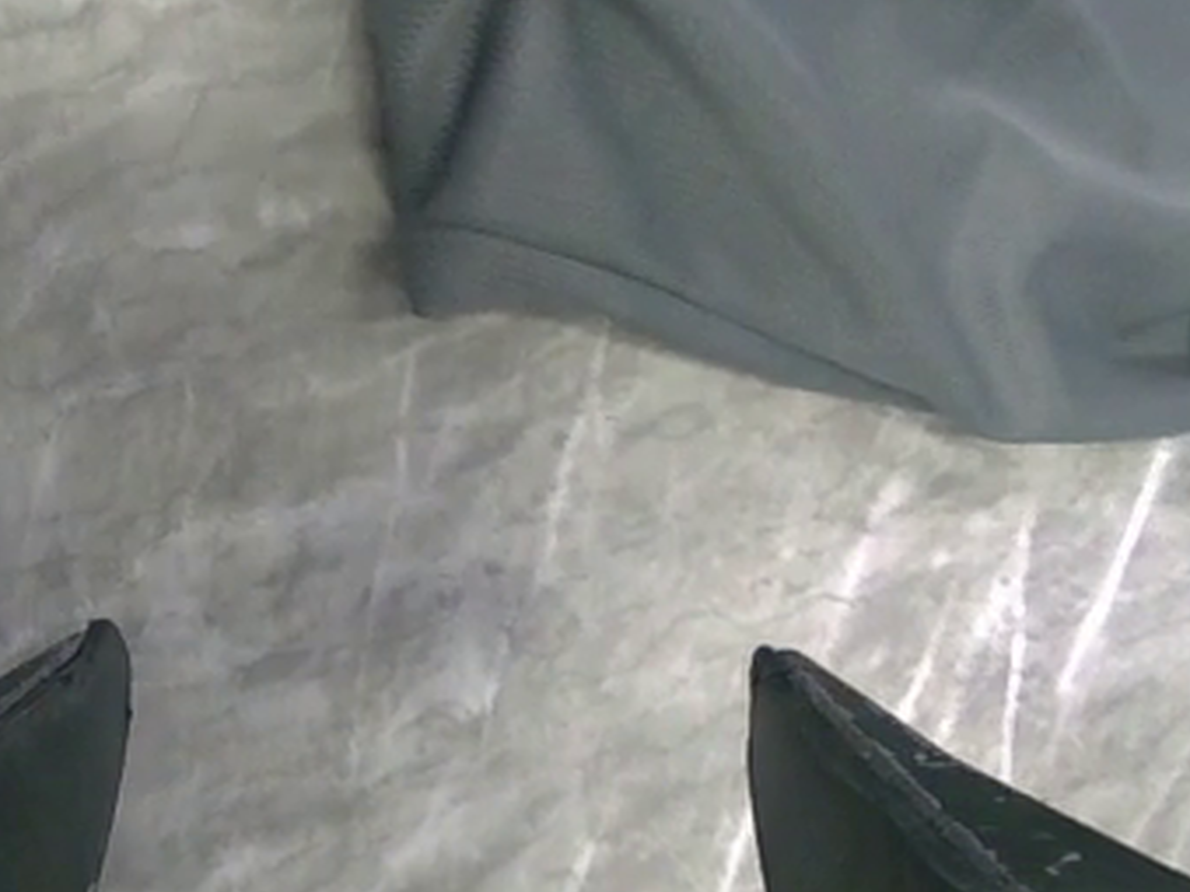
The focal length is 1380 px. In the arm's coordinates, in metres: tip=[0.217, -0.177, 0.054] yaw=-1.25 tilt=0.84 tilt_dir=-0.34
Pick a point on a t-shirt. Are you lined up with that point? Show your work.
T-shirt: pixel (985, 50)
Where the gripper would land if it went straight down: (262, 572)
Error right in the image: about 0.133 m
Error up in the image: about 0.074 m
Image right, in the arm's axes = (cos(yaw), sin(yaw)) = (cos(-1.25), sin(-1.25)) = (0.315, -0.949)
Image up, in the arm's axes = (-sin(yaw), cos(yaw)) = (0.949, 0.315)
Move = error right * image right + error up * image up = 0.133 * (0.315, -0.949) + 0.074 * (0.949, 0.315) = (0.112, -0.103) m
Target = tip + move = (0.217, -0.177) + (0.112, -0.103) = (0.329, -0.280) m
Distance to move = sqrt(0.112^2 + (-0.103)^2) = 0.152 m
Lined up (within 0.02 m)? 0.152 >= 0.02, so no
